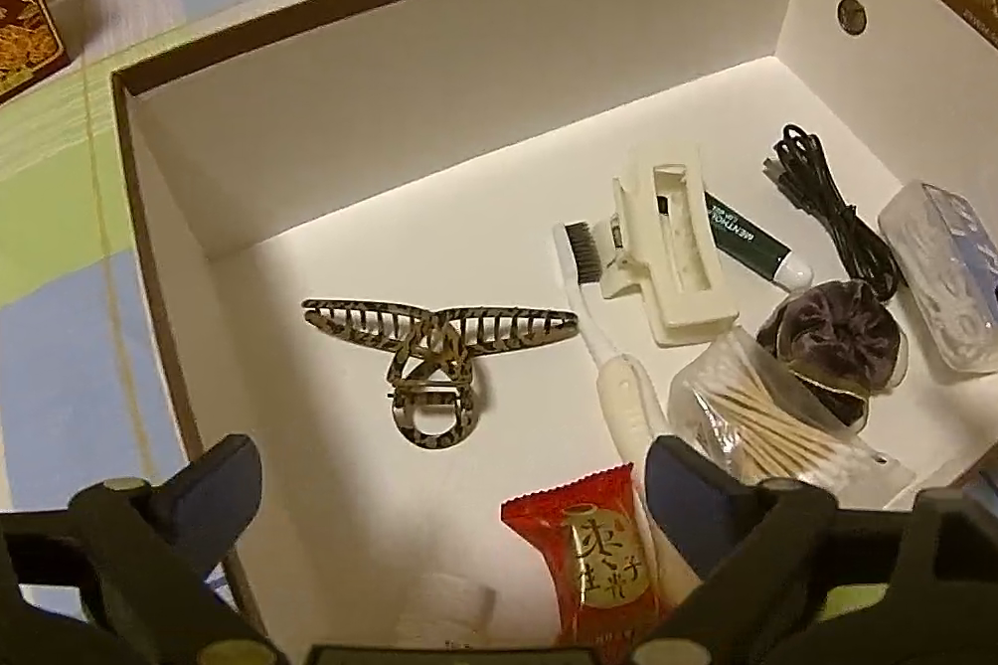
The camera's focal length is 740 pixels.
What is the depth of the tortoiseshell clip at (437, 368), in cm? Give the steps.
Physical size ~ 5.4 cm
Opposite edges: (434, 450), (440, 309)
Size in the image = sqrt((440 - 434)**2 + (450 - 309)**2) = 141 px
Depth = focal length * physical size / size in the image = 740 * 5.4 / 141 = 28.3 cm
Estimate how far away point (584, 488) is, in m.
0.24
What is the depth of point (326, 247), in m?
0.33
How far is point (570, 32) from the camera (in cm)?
31.6
